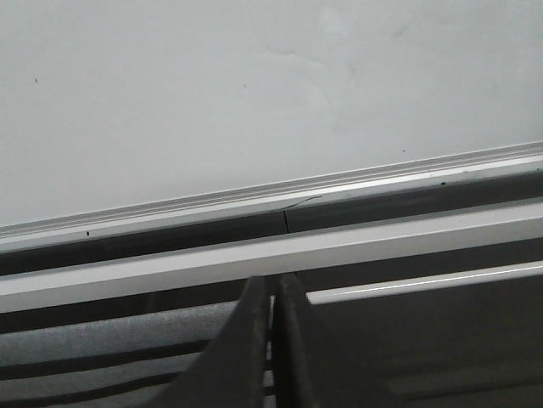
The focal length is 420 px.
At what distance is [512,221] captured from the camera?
0.265 m

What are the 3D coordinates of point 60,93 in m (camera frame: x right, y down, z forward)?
(-0.108, -0.048, 0.217)

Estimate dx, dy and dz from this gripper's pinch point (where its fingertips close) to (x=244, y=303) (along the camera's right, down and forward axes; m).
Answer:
(-0.006, -0.007, -0.023)

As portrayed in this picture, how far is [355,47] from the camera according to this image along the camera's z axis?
20.3cm

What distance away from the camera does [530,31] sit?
0.649ft

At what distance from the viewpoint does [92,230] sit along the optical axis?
0.267 meters

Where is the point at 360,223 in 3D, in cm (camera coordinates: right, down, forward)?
(5.6, 2.3, 26.6)

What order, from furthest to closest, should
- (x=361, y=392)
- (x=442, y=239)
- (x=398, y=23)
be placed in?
1. (x=442, y=239)
2. (x=398, y=23)
3. (x=361, y=392)

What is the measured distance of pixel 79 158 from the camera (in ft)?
0.780

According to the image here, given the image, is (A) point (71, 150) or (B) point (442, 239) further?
(B) point (442, 239)

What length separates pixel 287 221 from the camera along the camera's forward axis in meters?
0.264

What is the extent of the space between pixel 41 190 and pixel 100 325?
0.407ft

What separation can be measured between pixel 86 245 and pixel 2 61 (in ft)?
0.395

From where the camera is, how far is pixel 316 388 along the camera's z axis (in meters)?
0.065

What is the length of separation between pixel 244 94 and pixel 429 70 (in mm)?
93

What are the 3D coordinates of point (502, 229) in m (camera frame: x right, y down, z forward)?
(0.146, 0.026, 0.267)

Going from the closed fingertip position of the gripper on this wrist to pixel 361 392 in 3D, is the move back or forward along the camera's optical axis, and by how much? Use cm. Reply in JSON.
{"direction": "back", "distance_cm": 5.2}

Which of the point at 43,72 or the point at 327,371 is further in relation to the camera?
the point at 43,72

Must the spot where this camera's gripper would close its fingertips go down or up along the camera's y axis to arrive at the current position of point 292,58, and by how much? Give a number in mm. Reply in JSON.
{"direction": "up", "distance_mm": 96}

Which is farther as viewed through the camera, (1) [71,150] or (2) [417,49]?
(1) [71,150]

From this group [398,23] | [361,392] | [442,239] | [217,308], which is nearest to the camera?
[361,392]

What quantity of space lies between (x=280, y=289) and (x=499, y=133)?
184mm

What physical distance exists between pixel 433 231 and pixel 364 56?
12.8 centimetres

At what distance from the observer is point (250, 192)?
25.2cm

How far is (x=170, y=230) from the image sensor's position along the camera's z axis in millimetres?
268

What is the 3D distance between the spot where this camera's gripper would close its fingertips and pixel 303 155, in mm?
133

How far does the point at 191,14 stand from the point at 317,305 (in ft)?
0.707
